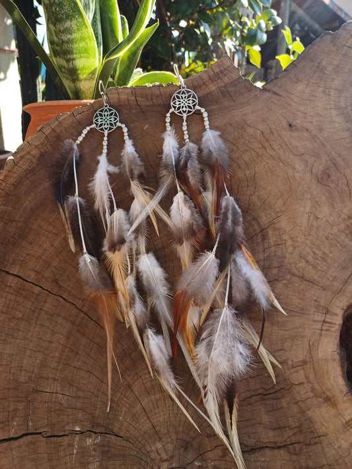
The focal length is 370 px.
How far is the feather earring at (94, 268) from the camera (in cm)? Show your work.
Opposite edges: (100, 82), (108, 410)
Real size ≈ 24.6 cm
Size in pixels = √((108 − 100)² + (410 − 82)²) = 328 px
Depth = focal length × real size ÷ size in pixels = 370 × 24.6 ÷ 328 = 27.8 cm
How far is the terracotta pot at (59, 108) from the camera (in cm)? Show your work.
Opposite edges: (25, 139), (92, 100)
Real size ≈ 7.3 cm
Size in pixels = √((92 − 25)² + (139 − 100)²) = 78 px
Depth = focal length × real size ÷ size in pixels = 370 × 7.3 ÷ 78 = 34.6 cm
